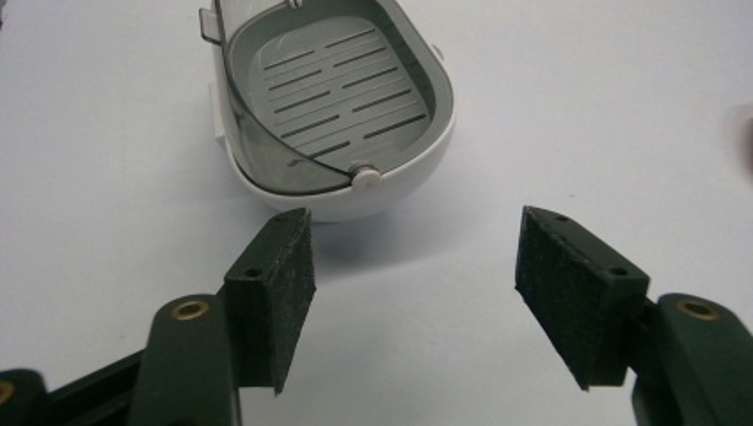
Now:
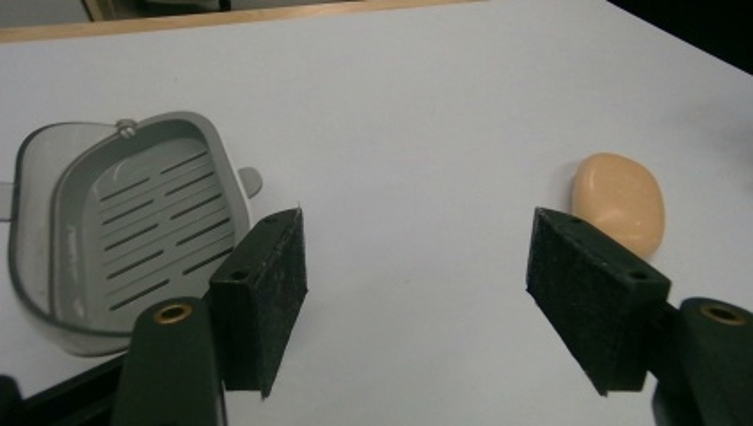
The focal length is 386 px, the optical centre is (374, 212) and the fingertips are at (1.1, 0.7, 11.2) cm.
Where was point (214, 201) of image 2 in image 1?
[389, 73]
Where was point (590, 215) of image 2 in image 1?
out of view
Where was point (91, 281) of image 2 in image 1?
[265, 138]
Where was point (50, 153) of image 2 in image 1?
[230, 12]
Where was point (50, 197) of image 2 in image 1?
[223, 55]
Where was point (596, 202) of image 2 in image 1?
out of view
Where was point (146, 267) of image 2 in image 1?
[322, 129]
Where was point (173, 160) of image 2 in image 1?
[338, 36]
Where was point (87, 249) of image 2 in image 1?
[257, 110]
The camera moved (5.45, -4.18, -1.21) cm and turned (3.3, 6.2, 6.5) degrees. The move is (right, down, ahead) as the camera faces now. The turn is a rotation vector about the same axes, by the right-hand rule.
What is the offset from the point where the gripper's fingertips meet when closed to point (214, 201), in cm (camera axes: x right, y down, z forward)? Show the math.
In image 1: (389, 73)
Lens distortion: small
Without the rotation = (389, 73) rotated by (-3.3, -6.2, -6.5) degrees = (333, 99)
Disparity in x = 333 − 214 = 119 px
Pixels from centre = 333 − 374 = -41 px
Depth = (focal length × move right − pixels from centre × move ahead) / disparity = (386 × 5.45 − (-41) × (-1.21)) / 119 = (2103.7 − 49.61) / 119 = 2054.09 / 119 = 17.3 cm
Right of the camera = (x − centre x) × depth / focal length = (214 − 374) × 17.3 / 386 = -7.2 cm
Down from the camera = (y − centre y) × depth / focal length = (201 − 212) × 17.3 / 386 = -0.5 cm
From the fingertips = (right, down, depth) − fingertips = (-7.2, -0.5, 17.3) − (1.1, 0.7, 11.2) = (-8.3, -1.2, 6.1) cm
Is that point where the fingertips would close? no
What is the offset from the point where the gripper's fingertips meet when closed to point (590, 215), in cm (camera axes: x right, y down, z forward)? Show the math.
In image 1: out of view, so can't triangulate
Depth by eye ≈ 23.9 cm
Right of the camera = (x − centre x) × depth / focal length = (590 − 374) × 23.9 / 386 = 13.4 cm
Down from the camera = (y − centre y) × depth / focal length = (215 − 212) × 23.9 / 386 = 0.2 cm
From the fingertips = (right, down, depth) − fingertips = (13.4, 0.2, 23.9) − (1.1, 0.7, 11.2) = (12.3, -0.5, 12.7) cm
Is that point where the fingertips would close? no
